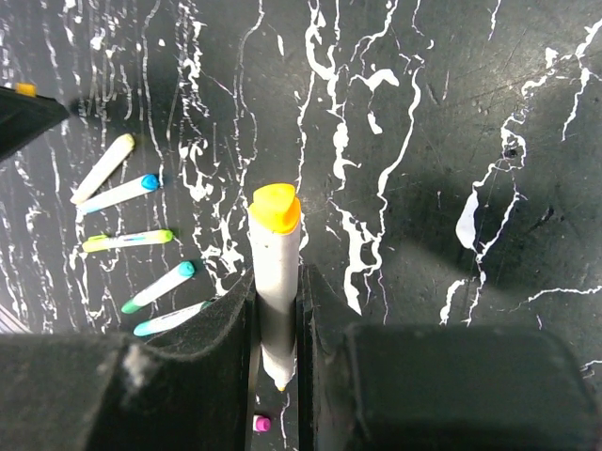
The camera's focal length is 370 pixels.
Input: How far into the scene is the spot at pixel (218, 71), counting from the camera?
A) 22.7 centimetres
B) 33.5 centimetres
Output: A
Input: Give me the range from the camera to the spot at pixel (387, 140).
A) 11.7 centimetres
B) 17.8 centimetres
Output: B
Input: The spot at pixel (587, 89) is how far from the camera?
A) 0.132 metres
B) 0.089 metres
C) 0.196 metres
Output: A
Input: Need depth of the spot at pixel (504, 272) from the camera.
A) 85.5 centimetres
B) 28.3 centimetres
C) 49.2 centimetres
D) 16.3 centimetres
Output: D
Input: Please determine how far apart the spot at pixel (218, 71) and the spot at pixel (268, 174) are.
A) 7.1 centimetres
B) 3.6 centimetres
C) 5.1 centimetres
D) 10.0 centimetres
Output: A
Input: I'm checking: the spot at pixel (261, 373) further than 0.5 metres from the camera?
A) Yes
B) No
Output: B
